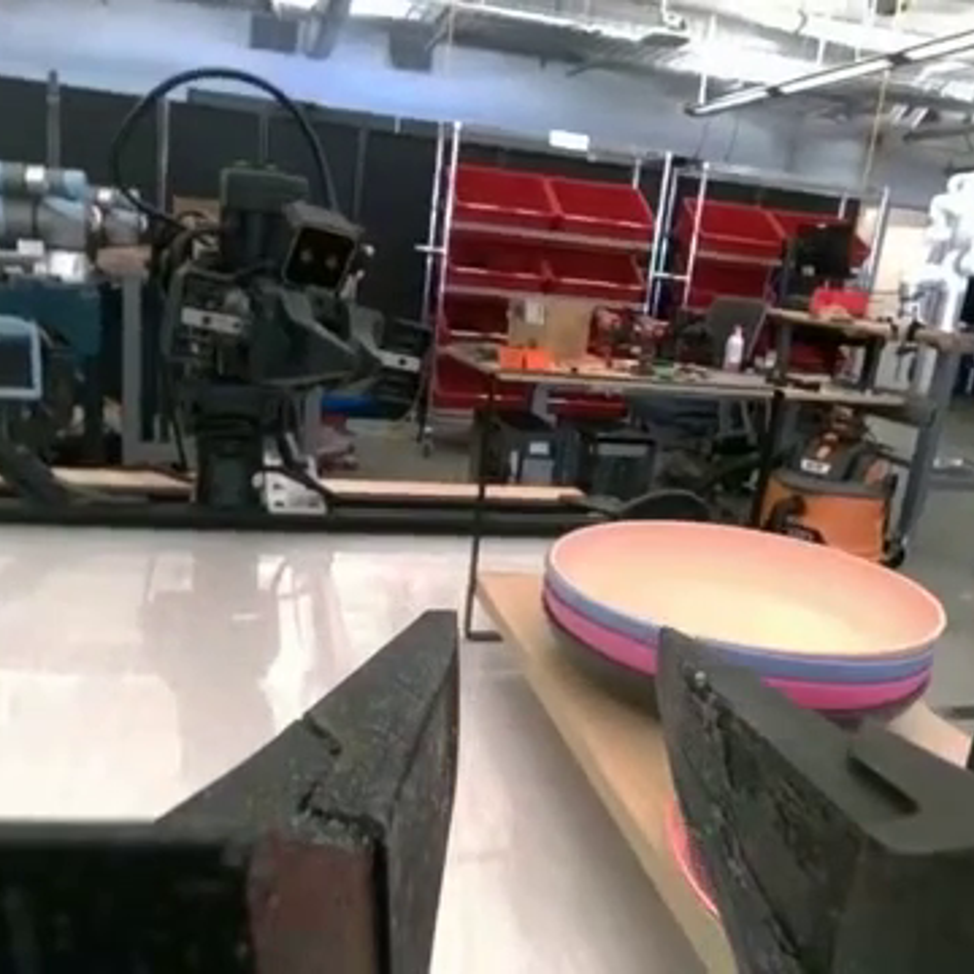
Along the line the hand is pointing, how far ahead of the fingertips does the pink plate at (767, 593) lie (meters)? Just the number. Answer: 0.335
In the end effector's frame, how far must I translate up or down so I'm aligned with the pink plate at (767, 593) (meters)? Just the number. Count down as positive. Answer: 0.165
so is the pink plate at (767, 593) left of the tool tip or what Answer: No.
